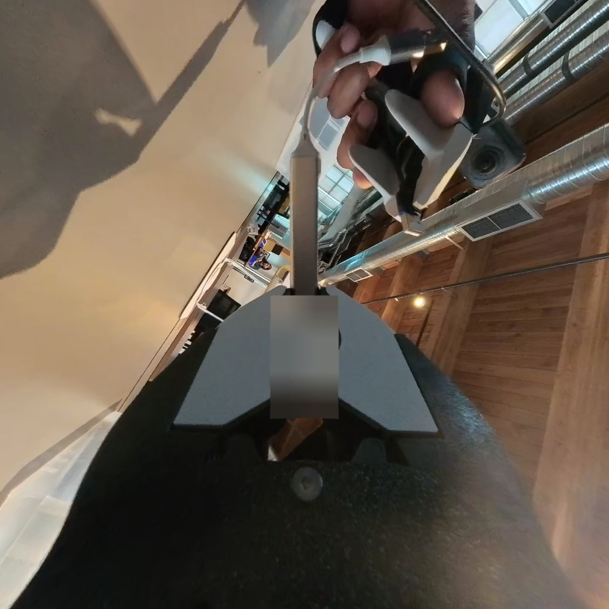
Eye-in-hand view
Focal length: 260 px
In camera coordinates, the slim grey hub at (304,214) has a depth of 4.9 inches.
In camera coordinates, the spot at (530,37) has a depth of 172.9 inches.
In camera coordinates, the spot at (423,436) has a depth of 2.5 inches.
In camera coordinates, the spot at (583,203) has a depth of 106.4 inches.
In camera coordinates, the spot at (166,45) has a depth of 3.8 inches.
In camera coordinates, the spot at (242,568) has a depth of 1.6 inches.
